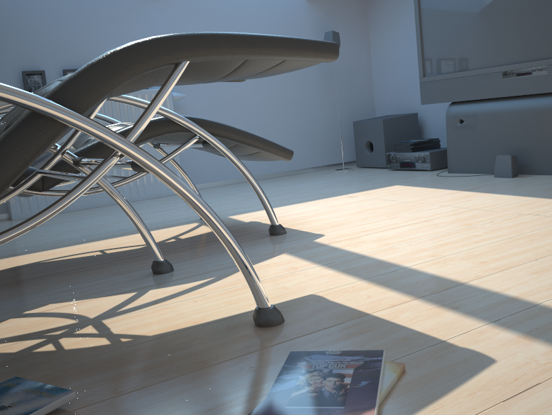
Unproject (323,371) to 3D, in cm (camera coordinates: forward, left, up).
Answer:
(111, -9, -30)

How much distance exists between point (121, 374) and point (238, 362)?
0.80 feet

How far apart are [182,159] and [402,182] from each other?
175 centimetres

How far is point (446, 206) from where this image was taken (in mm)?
2880

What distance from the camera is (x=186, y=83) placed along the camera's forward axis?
172 centimetres

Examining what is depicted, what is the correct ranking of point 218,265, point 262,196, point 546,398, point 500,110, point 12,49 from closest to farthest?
point 546,398, point 218,265, point 262,196, point 500,110, point 12,49

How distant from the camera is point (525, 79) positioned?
143 inches

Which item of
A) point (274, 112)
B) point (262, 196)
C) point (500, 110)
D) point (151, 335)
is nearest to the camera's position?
point (151, 335)

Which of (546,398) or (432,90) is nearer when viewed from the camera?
(546,398)

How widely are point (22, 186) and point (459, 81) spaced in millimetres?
3087

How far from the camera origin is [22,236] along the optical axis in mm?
3327

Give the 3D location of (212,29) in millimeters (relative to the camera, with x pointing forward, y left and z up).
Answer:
(4757, 503, 1412)

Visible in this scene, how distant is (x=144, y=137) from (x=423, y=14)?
2676mm

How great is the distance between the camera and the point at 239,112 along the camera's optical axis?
4934 mm

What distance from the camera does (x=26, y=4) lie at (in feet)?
13.4

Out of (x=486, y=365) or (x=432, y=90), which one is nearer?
(x=486, y=365)

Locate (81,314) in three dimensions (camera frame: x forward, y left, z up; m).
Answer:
(1.74, 0.55, -0.30)

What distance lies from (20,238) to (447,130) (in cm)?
280

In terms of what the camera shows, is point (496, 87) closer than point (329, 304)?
No

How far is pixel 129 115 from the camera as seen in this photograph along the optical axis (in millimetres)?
4357

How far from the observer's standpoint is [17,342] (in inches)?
61.3

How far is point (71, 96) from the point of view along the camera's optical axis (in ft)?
4.09

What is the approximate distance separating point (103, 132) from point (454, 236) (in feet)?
4.72
